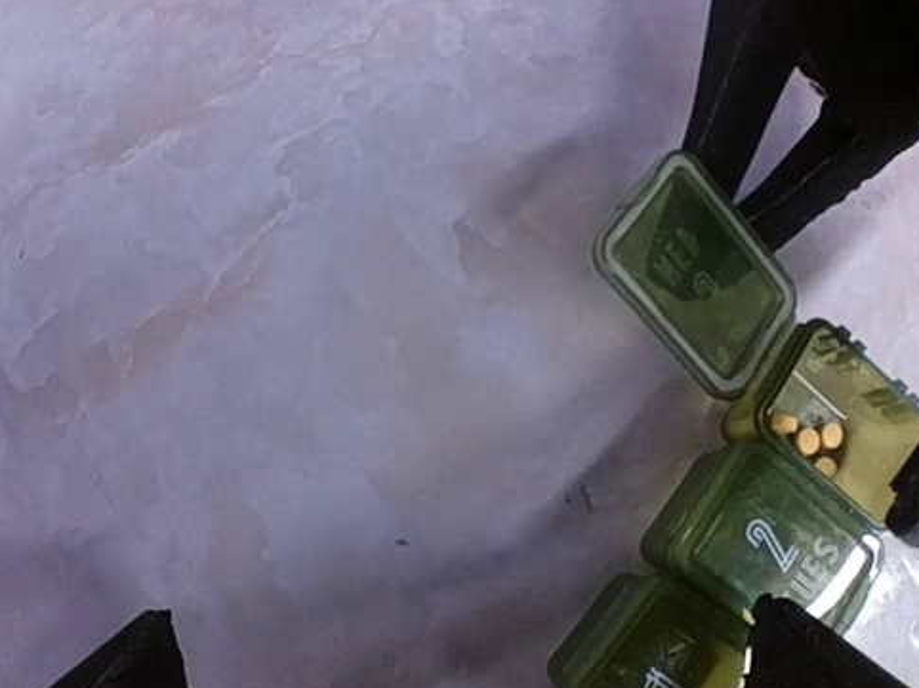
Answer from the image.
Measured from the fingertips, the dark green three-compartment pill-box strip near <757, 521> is 0.054 m away.
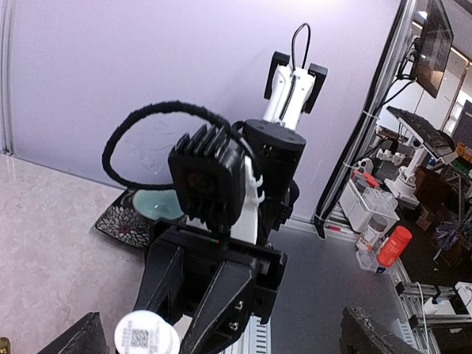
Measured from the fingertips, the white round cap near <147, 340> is 0.035 m away.
